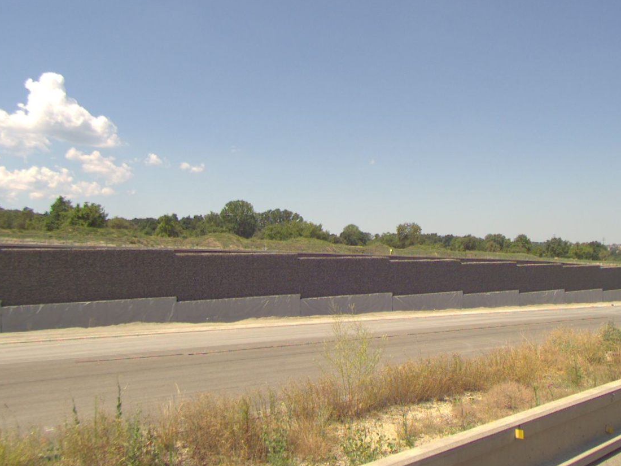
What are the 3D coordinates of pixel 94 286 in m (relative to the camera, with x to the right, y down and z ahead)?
(-12.87, 3.09, 33.84)

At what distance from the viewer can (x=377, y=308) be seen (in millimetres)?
47363

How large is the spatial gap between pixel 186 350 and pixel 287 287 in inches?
771

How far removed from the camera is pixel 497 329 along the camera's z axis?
103 feet

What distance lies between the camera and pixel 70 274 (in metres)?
33.0

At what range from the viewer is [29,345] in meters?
24.5

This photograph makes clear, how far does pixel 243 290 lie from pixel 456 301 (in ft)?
77.5

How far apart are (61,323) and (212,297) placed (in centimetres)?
973

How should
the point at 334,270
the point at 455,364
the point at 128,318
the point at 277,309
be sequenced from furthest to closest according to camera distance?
the point at 334,270, the point at 277,309, the point at 128,318, the point at 455,364

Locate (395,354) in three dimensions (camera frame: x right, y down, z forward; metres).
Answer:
(3.36, 4.58, 21.73)

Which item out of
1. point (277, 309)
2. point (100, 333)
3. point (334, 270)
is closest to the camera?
point (100, 333)

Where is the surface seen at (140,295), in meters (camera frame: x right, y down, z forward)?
(-10.66, 3.81, 35.52)

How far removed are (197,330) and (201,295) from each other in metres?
7.02

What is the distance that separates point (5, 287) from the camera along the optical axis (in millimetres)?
31057

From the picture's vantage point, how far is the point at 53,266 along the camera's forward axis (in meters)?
32.5

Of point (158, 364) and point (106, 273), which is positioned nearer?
point (158, 364)

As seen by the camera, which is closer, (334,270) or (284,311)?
(284,311)

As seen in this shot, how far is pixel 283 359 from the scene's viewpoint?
20545mm

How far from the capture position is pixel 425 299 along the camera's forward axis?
5107cm

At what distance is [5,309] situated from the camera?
30.7 meters

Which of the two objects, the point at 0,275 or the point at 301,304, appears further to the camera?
the point at 301,304

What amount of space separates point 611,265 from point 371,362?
6656 centimetres

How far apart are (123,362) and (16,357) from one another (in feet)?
14.8
